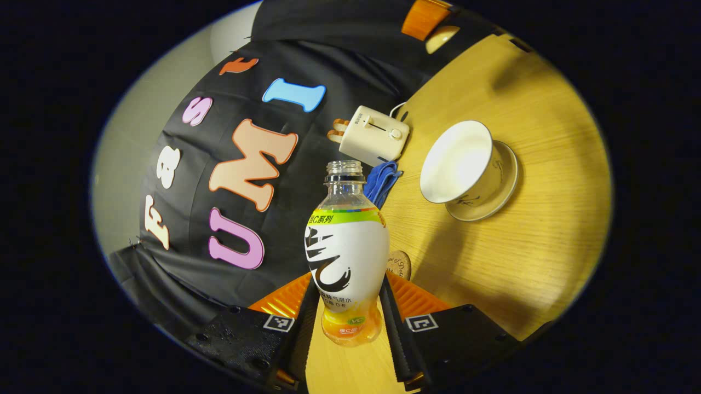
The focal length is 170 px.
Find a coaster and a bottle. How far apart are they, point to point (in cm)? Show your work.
Coaster: pixel (475, 215), depth ≈ 12.0 cm
Bottle: pixel (346, 234), depth ≈ 9.8 cm
Gap across the image ≈ 10.9 cm
Depth gap = 12.0 − 9.8 = 2.2 cm
Distance = √(gap across the image² + depth gap²) = √(10.9² + 2.2²) = 11.1 cm
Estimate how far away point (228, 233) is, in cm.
57.6
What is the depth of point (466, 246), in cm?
12.9
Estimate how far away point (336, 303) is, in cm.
10.1
